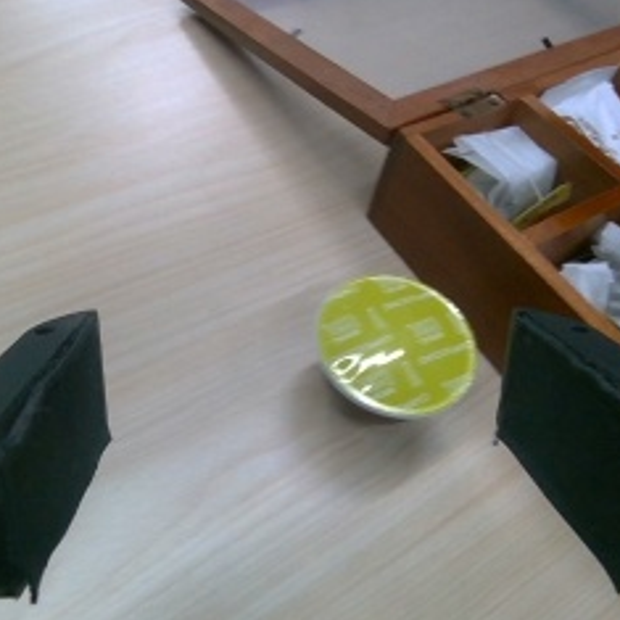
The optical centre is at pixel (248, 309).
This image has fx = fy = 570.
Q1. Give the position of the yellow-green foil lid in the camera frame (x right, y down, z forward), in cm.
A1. [4.9, 1.3, 19.1]

